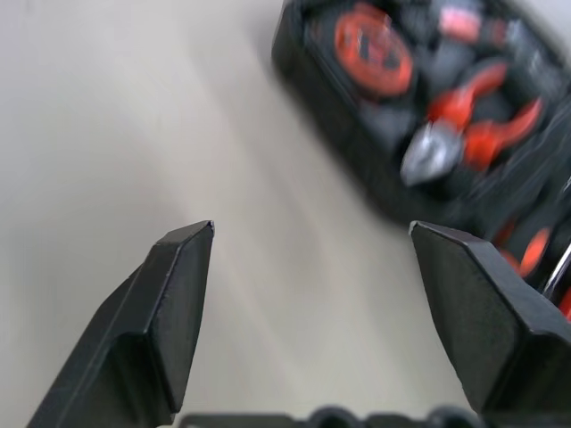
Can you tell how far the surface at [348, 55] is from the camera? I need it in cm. Depth: 17.0 centimetres.
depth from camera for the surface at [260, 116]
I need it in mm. The depth is 166 millimetres.
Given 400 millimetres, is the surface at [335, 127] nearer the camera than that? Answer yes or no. Yes.
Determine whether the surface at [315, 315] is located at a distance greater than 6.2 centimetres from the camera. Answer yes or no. Yes.
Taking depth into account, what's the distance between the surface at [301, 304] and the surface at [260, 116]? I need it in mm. Somewhere around 88 millimetres.
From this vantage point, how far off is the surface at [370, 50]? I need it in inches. That's 7.0 inches.
